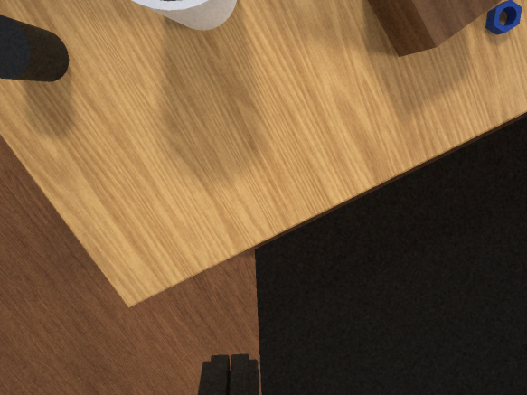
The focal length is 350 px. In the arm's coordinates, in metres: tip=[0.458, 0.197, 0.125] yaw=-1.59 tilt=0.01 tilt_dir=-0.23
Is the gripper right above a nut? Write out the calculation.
Nut: at (512, 17)
Going straight down, the gripper lands at: (240, 231)
Error right in the image ≈ 0.179 m
Error up in the image ≈ 0.137 m
Image right, in the arm's axes = (cos(yaw), sin(yaw)) = (cos(-1.59), sin(-1.59)) = (-0.019, -1.000)
Image up, in the arm's axes = (-sin(yaw), cos(yaw)) = (1.000, -0.019)
Move = error right * image right + error up * image up = 0.179 * (-0.019, -1.000) + 0.137 * (1.000, -0.019) = (0.134, -0.182) m
Target = tip + move = (0.458, 0.197) + (0.134, -0.182) = (0.592, 0.015) m
Length of the move = sqrt(0.134^2 + (-0.182)^2) = 0.226 m
Lined up (within 0.02 m)? 0.226 >= 0.02, so no
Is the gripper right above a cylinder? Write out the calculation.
Cylinder: at (17, 50)
Going straight down, the gripper lands at: (240, 231)
Error right in the image ≈ -0.111 m
Error up in the image ≈ 0.127 m
Image right, in the arm's axes = (cos(yaw), sin(yaw)) = (cos(-1.59), sin(-1.59)) = (-0.019, -1.000)
Image up, in the arm's axes = (-sin(yaw), cos(yaw)) = (1.000, -0.019)
Move = error right * image right + error up * image up = -0.111 * (-0.019, -1.000) + 0.127 * (1.000, -0.019) = (0.129, 0.109) m
Target = tip + move = (0.458, 0.197) + (0.129, 0.109) = (0.587, 0.306) m
Length of the move = sqrt(0.129^2 + 0.109^2) = 0.169 m
Lined up (within 0.02 m)? 0.169 >= 0.02, so no
